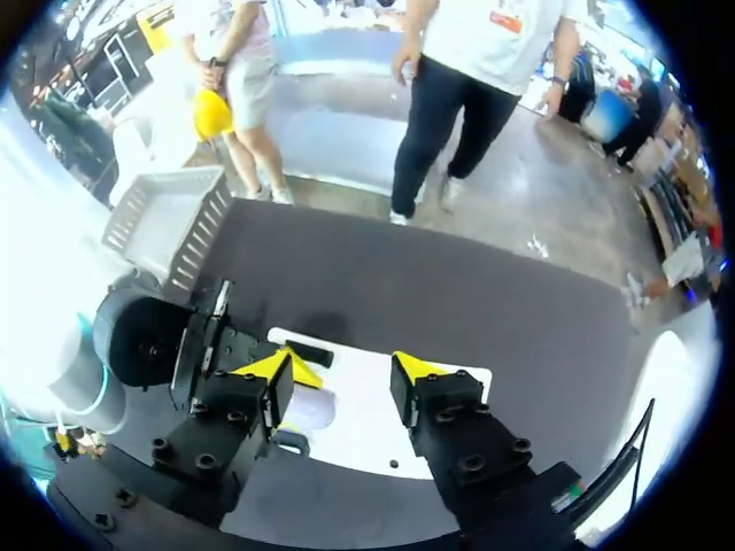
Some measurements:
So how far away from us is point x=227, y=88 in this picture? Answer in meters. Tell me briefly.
Point x=227, y=88 lies at roughly 0.646 meters from the camera.
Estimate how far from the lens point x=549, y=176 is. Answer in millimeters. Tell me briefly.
From the viewpoint of this photo, point x=549, y=176 is 1214 millimeters away.
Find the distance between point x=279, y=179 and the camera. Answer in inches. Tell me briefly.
The camera is separated from point x=279, y=179 by 46.0 inches.
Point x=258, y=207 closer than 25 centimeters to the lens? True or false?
False.
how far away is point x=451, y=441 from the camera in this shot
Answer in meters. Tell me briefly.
Along the camera's viewing axis, point x=451, y=441 is 0.054 meters out.
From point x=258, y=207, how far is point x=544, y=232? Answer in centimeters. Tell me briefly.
The direct distance between point x=258, y=207 and point x=544, y=232 works out to 145.3 centimeters.
